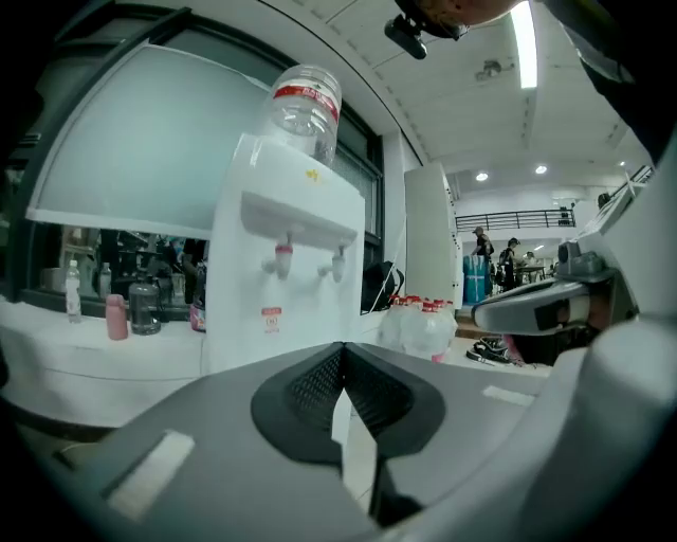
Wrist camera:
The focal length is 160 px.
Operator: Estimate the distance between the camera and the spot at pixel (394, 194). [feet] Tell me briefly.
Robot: 5.2ft.
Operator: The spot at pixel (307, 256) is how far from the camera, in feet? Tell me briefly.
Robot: That's 1.0ft.
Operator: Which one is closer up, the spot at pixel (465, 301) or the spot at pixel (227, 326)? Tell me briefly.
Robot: the spot at pixel (227, 326)
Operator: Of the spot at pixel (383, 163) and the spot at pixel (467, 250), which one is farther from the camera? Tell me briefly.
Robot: The spot at pixel (467, 250).
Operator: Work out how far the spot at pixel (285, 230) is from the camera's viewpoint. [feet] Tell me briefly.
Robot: The camera is 0.9ft from the spot at pixel (285, 230).
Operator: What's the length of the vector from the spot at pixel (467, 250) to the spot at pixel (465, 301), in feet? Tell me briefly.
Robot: About 14.5ft.
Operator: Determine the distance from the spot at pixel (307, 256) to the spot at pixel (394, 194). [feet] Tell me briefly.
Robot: About 5.4ft apart.
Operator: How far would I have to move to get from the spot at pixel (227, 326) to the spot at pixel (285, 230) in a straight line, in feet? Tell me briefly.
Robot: Somewhere around 0.6ft.
